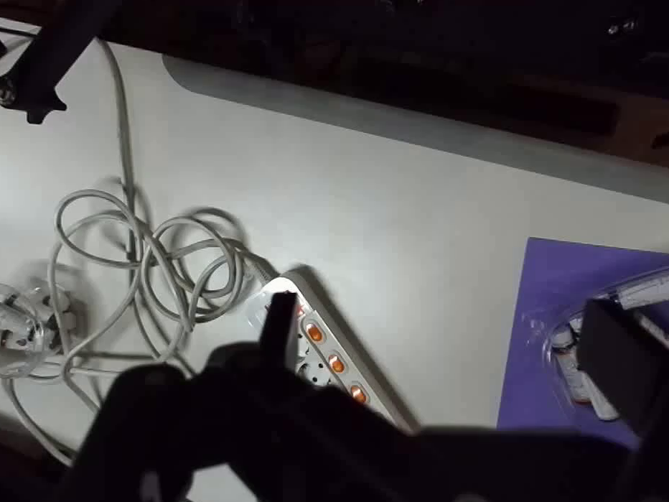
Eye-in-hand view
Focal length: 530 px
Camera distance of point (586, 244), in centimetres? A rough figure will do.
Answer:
54 centimetres
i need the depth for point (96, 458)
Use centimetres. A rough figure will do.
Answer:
9 centimetres
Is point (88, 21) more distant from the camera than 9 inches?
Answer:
Yes
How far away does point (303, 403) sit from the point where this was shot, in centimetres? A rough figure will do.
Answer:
9 centimetres
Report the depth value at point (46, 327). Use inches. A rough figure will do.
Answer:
26 inches
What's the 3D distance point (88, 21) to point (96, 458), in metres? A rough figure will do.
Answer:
0.44 metres
